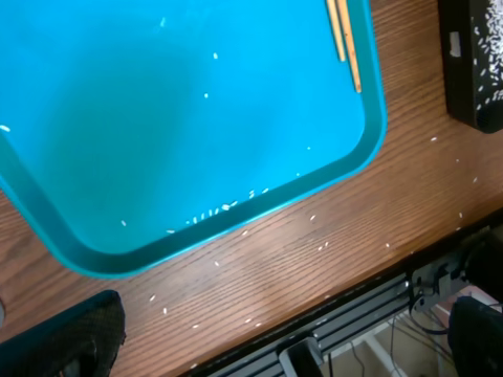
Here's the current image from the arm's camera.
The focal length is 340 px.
* **end effector to the black tray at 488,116 axial:** 30 cm.
* **the black tray side relative to gripper (left/right):** Right.
* **jaws-to-chopstick at 336,36 translation:** Right by 4 cm, up by 6 cm, forward by 24 cm.
